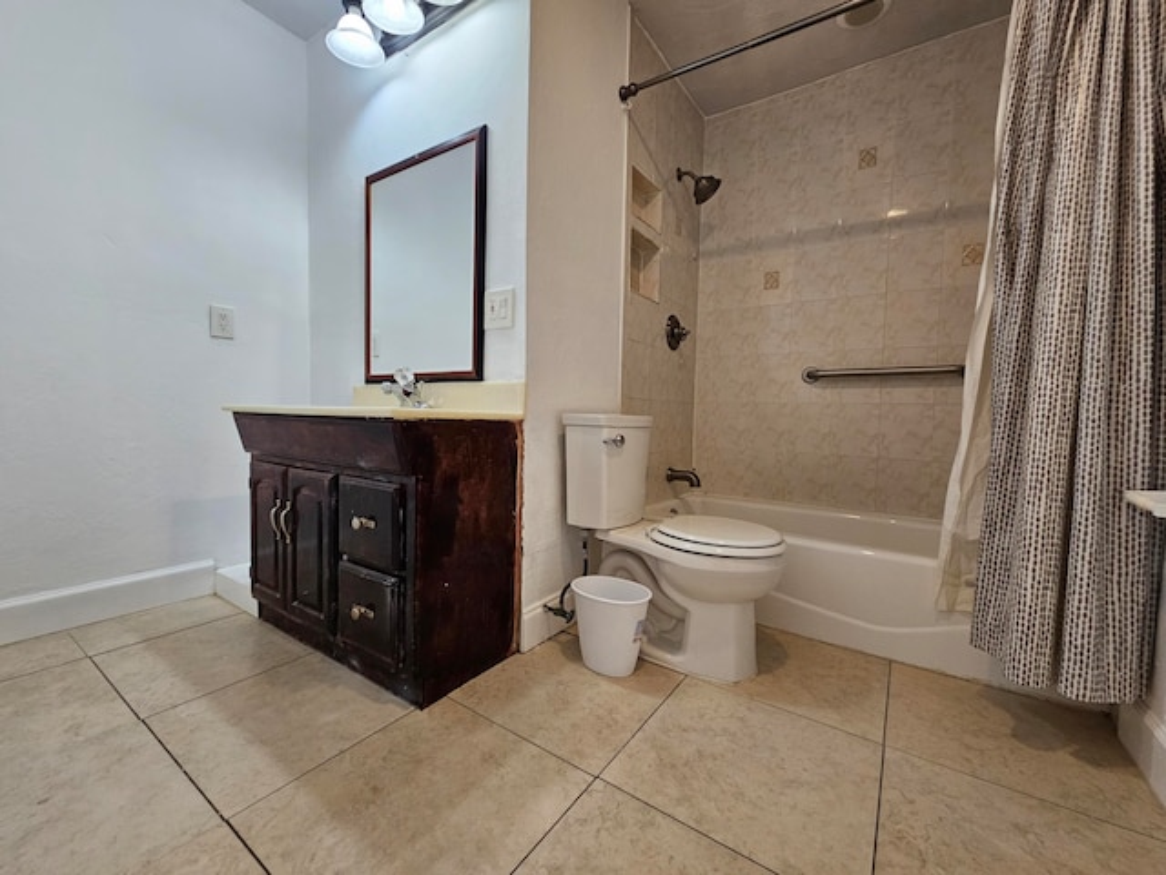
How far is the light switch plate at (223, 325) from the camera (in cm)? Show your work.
Edges: (221, 305), (221, 339)
True span ≈ 13.6 cm
Span in the image = 339 - 305 = 34 px
Focal length ≈ 480 px
Distance = focal length × true span / span in the image = 480 × 13.6 / 34 = 192.0 cm
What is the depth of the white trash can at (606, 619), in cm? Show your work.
Edges: (611, 576), (611, 677)
True span ≈ 28.0 cm
Span in the image = 677 - 576 = 101 px
Distance = focal length × true span / span in the image = 480 × 28.0 / 101 = 133.1 cm
